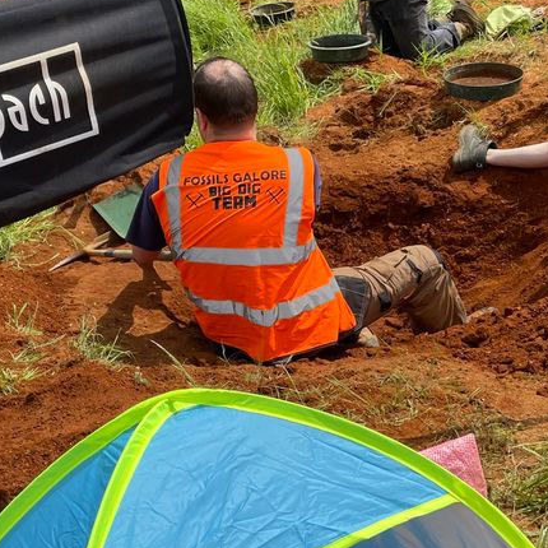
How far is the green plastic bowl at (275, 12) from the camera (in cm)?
828.1
